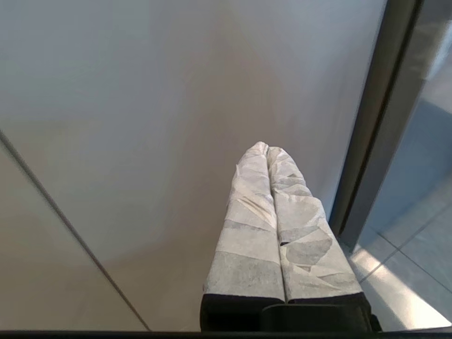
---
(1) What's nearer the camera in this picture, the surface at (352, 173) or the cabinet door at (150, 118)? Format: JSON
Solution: {"value": "cabinet door at (150, 118)"}
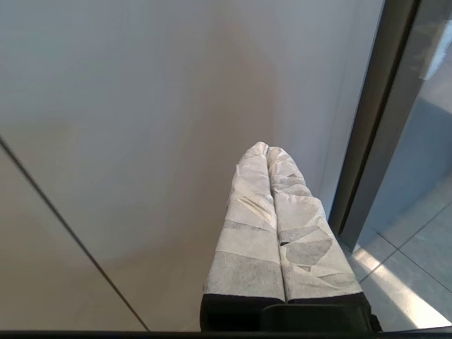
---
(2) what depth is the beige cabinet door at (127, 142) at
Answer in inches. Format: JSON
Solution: {"value_in": 12.9}
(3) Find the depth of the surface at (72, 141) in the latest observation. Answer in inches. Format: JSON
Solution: {"value_in": 11.6}
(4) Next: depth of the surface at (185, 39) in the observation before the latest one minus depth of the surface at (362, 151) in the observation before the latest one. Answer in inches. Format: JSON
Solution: {"value_in": -14.5}
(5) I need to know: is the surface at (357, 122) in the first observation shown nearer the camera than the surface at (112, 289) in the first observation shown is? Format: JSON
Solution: {"value": false}
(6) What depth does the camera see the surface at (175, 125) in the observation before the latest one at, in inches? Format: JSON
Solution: {"value_in": 13.9}
